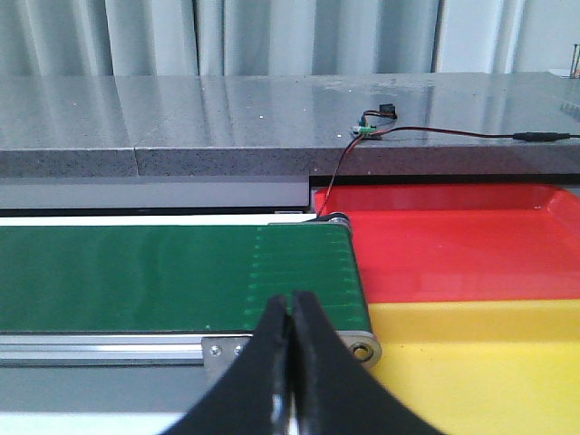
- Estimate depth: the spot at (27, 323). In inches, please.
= 11.8
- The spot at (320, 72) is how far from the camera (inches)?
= 44.1
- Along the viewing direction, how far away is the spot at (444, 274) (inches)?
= 18.2
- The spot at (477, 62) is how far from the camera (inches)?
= 42.7
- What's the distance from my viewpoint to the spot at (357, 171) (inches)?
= 22.4
